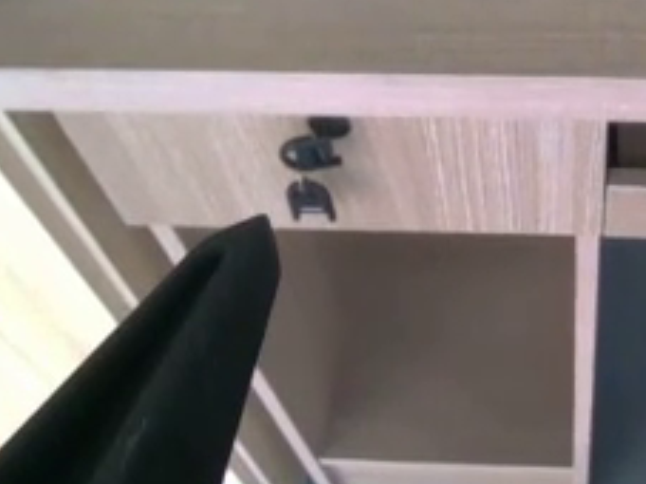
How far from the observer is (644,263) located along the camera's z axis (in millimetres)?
1145

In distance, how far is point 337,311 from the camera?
102.2 cm

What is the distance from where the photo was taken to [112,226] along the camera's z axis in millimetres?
637

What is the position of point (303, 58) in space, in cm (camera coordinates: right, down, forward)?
(-0.6, -8.4, 45.9)

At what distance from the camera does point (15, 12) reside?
51.3 cm

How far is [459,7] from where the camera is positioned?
463 mm

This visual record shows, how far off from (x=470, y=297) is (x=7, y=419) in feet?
1.532

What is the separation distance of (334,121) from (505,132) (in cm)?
8.7

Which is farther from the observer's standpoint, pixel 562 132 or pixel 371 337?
pixel 371 337

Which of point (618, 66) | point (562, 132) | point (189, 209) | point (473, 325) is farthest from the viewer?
point (473, 325)

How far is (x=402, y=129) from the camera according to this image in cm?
49.5

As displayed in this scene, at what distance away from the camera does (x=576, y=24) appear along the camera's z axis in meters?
0.443

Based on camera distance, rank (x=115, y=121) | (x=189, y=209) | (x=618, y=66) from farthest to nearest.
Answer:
(x=189, y=209), (x=115, y=121), (x=618, y=66)

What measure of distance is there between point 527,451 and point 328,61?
1.931ft

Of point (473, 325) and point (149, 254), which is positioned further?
point (473, 325)

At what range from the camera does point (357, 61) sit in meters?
0.453

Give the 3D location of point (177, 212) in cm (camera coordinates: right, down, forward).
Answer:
(-7.9, -1.6, 58.9)

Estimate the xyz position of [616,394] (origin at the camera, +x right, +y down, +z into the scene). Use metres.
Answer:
(0.345, 0.182, 1.066)

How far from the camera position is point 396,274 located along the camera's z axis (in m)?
1.083

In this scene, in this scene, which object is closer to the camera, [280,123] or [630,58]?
[630,58]

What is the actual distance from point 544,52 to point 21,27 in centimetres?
25.3

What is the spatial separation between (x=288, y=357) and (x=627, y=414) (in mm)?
421

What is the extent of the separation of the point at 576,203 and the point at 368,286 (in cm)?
57.3
